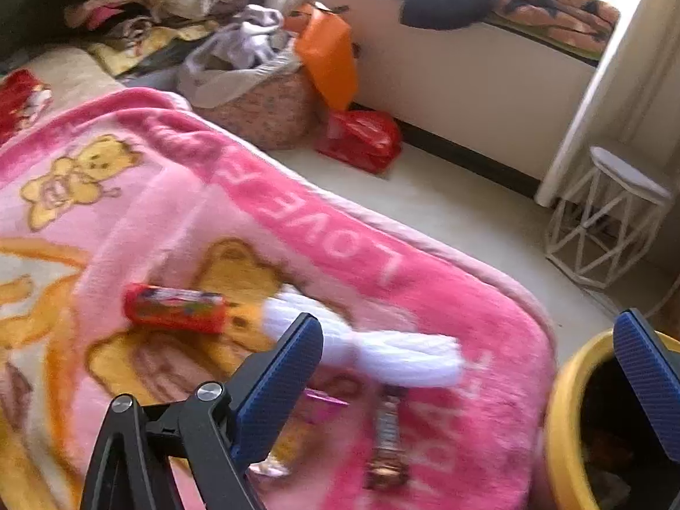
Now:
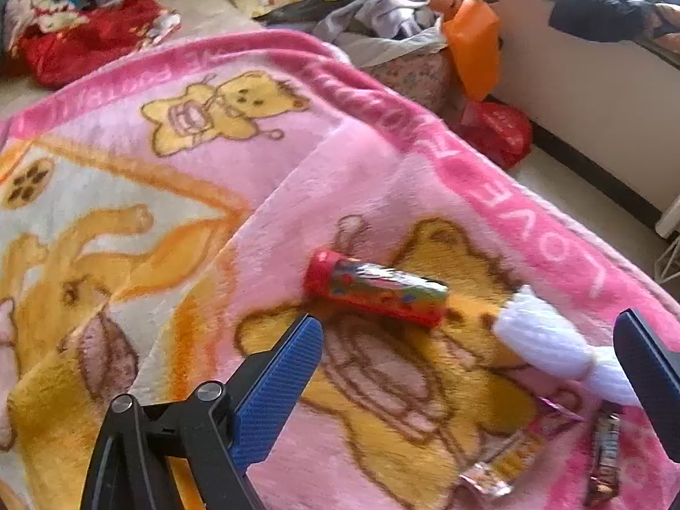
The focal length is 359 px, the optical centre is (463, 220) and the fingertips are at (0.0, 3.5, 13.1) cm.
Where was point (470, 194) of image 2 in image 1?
[259, 211]
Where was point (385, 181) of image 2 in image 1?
[189, 214]
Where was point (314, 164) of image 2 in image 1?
[134, 213]
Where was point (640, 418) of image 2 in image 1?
[441, 399]
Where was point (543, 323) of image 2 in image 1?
[293, 317]
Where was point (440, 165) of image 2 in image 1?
[235, 189]
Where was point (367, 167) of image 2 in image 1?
[177, 206]
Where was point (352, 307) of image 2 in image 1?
[154, 325]
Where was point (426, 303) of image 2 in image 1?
[204, 314]
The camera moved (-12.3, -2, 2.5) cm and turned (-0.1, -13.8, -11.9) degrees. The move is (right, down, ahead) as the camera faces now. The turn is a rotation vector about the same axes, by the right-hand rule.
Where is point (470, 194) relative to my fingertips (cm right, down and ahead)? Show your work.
Match in image 1: (259, 211)
Lens distortion: too large to triangulate
Depth ≈ 33.1 cm
Right of the camera = (x - centre x) · depth / focal length = (470 - 463) · 33.1 / 359 = 0.6 cm
Down from the camera = (y - centre y) · depth / focal length = (194 - 220) · 33.1 / 359 = -2.4 cm
From the fingertips = (right, down, depth) - fingertips = (0.6, -2.4, 33.1) - (0.0, 3.5, 13.1) = (0.6, -5.9, 20.0) cm
If I closed now, would that point be between the fingertips? no
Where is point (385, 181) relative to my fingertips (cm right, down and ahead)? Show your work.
Match in image 1: (189, 214)
Lens distortion: too large to triangulate
Depth ≈ 31.2 cm
Right of the camera ≈ -6.9 cm
Down from the camera ≈ -3.5 cm
From the fingertips = (right, down, depth) - fingertips = (-6.9, -3.5, 31.2) - (0.0, 3.5, 13.1) = (-6.9, -7.0, 18.1) cm
If I closed now, would that point be between the fingertips? no
